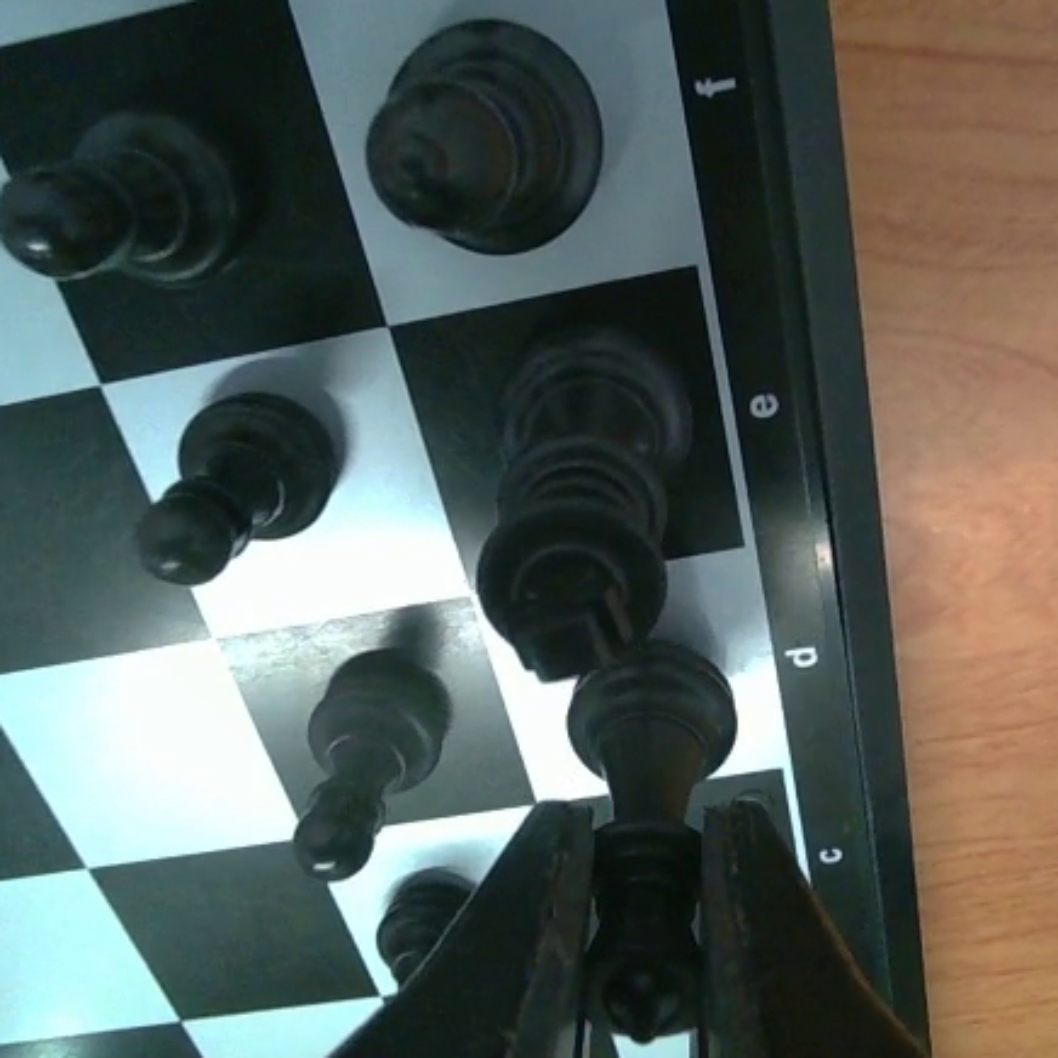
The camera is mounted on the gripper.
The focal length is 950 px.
Question: Planning a pinch grasp on the dark pawn near (x=256, y=454): how wide is it (mm)?
Answer: 13mm

Question: How big is the small black pawn near (x=384, y=714) along its longest side (mm)?
Answer: 24mm

Question: Is it the chessboard or the small black pawn near (x=384, y=714) that's closer to the camera?
Answer: the small black pawn

